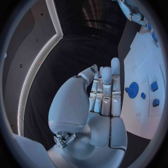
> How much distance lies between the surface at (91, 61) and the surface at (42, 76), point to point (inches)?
Approximately 43.5in.
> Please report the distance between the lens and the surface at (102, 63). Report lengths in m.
Maybe 0.634m.
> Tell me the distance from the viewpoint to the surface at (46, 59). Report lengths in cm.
Depth: 97.6cm.
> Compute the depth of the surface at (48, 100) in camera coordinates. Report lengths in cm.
Depth: 64.9cm.
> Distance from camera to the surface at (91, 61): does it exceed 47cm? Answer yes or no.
yes
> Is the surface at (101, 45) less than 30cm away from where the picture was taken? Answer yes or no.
no
